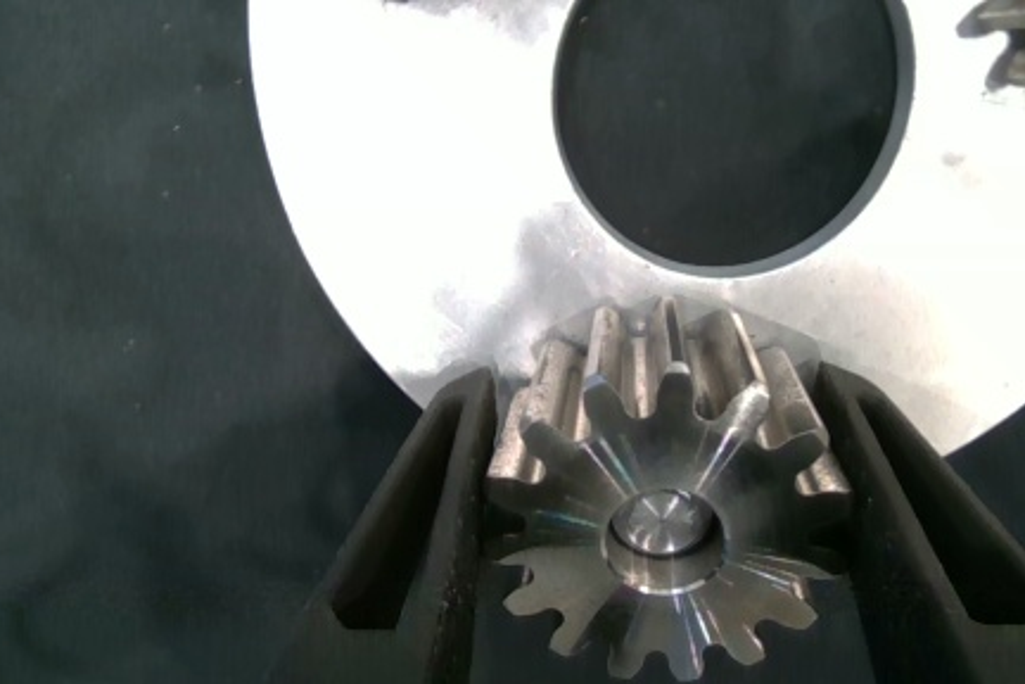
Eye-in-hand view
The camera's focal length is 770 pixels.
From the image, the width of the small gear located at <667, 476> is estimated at 43 mm.
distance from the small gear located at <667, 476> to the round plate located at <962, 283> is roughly 57 mm
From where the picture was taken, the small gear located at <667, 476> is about 99 mm away.
